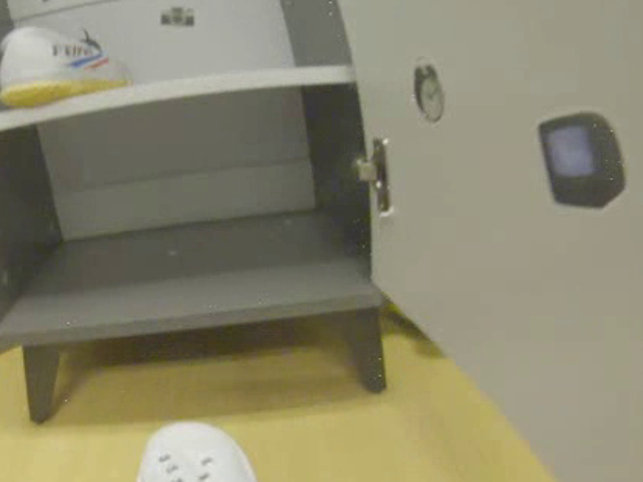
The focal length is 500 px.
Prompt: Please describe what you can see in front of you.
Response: A small grey cabinet on short dark legs stands on a yellowish floor with its pale door swung open to the right, a white shoe with a yellow sole on its upper shelf, an empty lower shelf, and a white rounded object with dark holes or marks partly visible at the bottom edge.

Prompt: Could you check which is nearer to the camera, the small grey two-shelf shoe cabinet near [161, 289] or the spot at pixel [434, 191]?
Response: The spot at pixel [434, 191].

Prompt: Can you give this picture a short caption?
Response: Open shoe cabinet with white shoe

